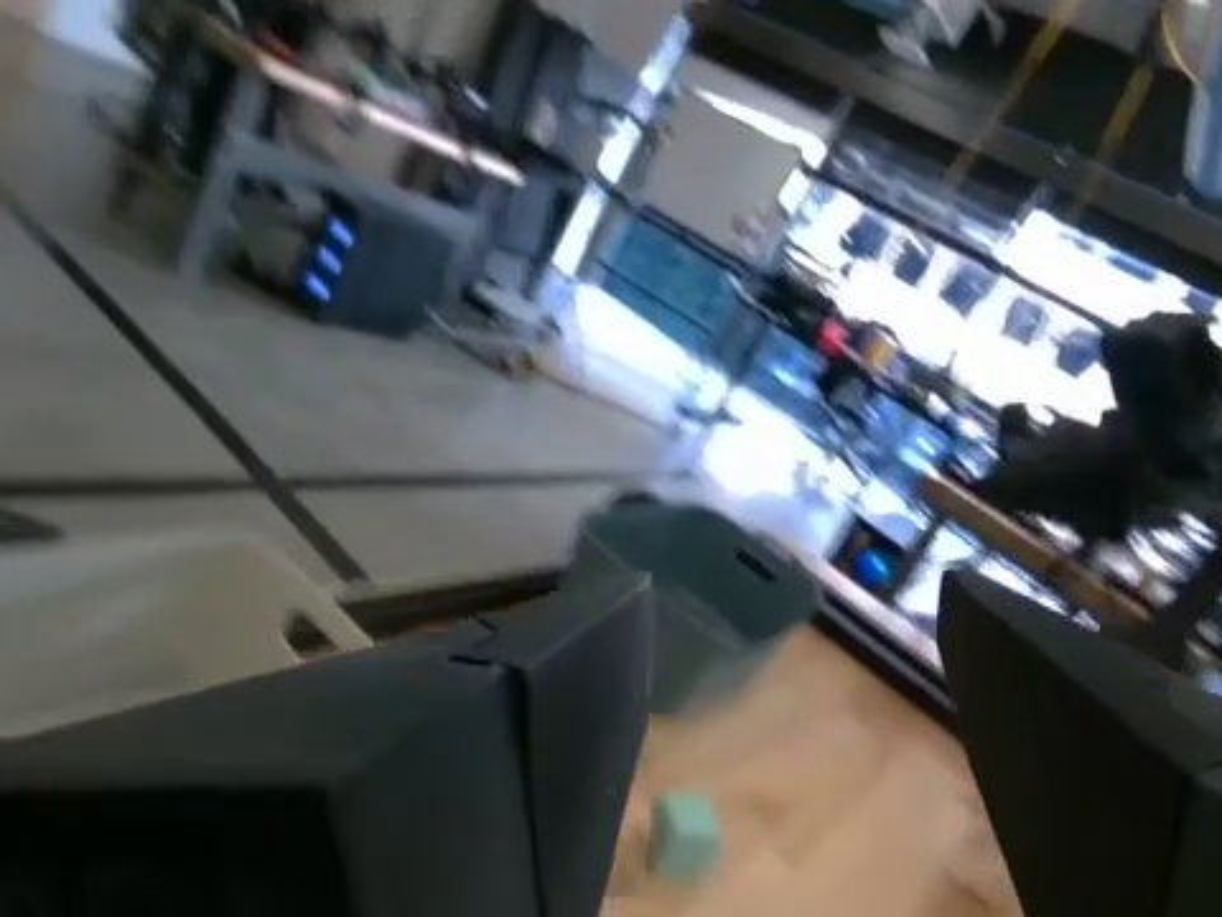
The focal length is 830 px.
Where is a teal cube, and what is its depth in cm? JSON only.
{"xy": [681, 811], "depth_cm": 43.1}
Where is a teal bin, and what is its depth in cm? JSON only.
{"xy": [731, 589], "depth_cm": 67.6}
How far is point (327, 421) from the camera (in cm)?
264.0
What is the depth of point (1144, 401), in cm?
42.6
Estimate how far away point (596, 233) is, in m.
4.881
